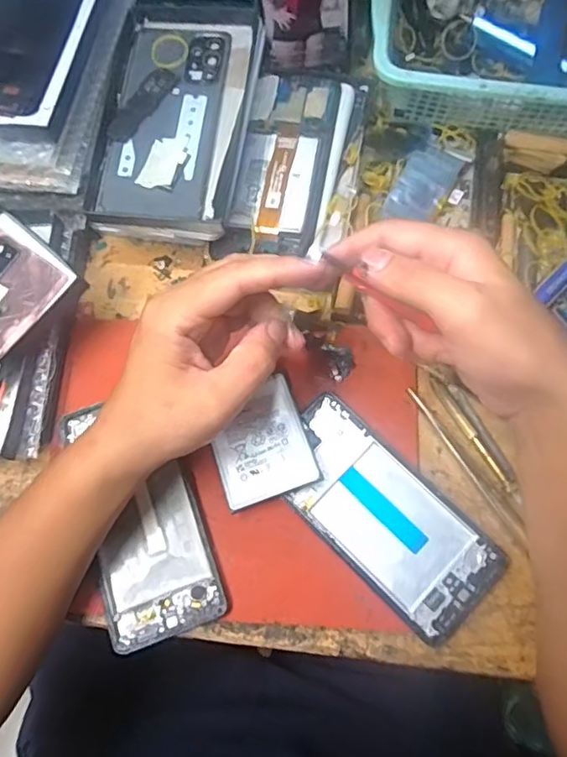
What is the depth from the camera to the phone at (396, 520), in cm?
37.1
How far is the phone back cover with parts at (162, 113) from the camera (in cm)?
41.1
